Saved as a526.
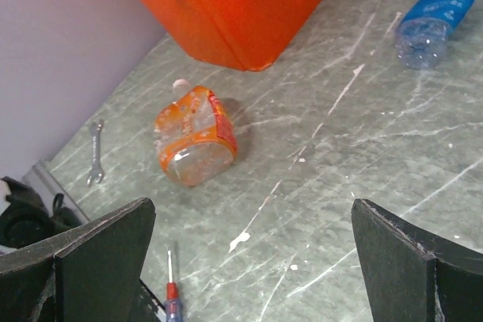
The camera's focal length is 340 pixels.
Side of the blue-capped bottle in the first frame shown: right.
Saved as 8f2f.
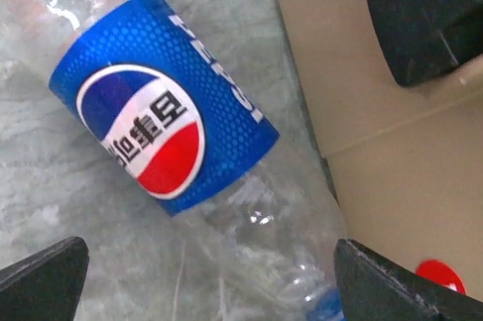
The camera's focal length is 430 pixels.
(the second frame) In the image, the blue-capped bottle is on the left.
